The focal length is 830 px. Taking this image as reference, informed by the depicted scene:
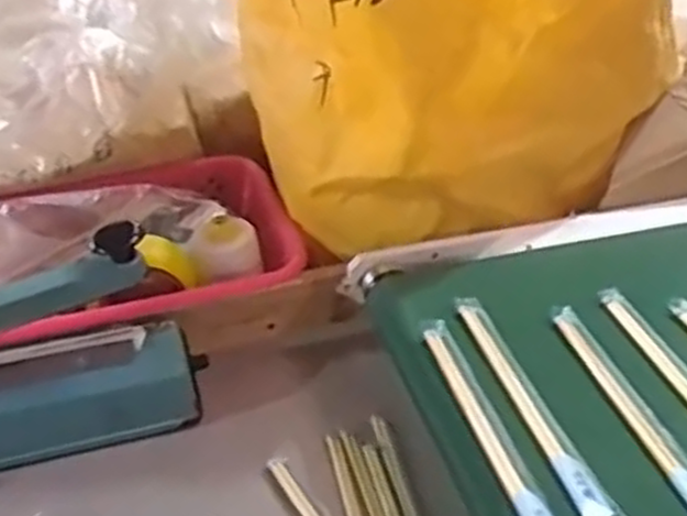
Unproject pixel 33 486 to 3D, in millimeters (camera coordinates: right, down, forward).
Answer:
(-251, 185, 666)

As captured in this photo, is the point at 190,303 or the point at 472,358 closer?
the point at 472,358

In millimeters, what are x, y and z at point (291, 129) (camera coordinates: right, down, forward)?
(-50, -123, 803)

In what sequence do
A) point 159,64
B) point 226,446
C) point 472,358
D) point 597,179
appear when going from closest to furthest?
point 472,358, point 226,446, point 597,179, point 159,64

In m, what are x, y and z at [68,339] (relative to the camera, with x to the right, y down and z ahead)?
(-0.230, 0.068, 0.695)

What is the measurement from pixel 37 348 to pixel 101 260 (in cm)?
11.2

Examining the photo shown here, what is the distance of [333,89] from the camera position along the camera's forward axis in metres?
0.73

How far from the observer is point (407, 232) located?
79.0 cm

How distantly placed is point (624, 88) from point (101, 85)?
1.794 feet

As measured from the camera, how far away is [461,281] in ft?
2.29

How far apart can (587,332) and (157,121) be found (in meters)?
0.52

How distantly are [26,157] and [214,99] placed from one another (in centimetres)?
26.2

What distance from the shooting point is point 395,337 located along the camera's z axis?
2.198 ft

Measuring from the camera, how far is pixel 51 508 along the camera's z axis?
0.64m

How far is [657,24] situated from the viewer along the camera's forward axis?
2.269ft

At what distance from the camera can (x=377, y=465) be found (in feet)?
2.24

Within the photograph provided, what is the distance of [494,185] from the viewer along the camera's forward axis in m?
0.77

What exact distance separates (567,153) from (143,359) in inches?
16.34

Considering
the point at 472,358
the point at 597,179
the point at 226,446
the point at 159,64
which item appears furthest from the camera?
the point at 159,64

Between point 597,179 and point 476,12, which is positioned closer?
point 476,12

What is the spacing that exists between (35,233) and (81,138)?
113 millimetres

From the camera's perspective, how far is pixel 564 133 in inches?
29.14
